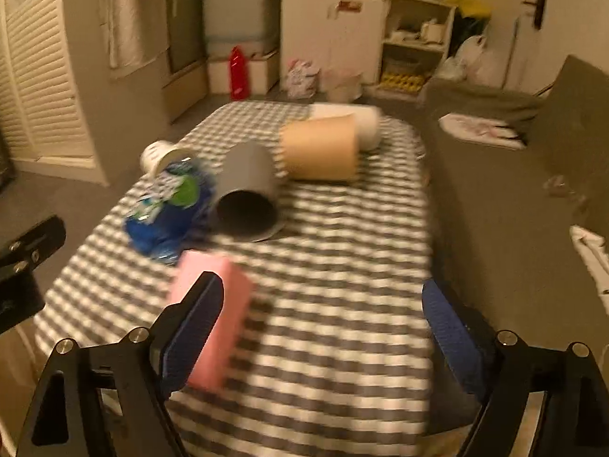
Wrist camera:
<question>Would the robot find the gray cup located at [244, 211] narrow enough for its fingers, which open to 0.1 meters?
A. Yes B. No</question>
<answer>A</answer>
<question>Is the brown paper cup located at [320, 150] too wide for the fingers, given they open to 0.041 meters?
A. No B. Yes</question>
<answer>B</answer>
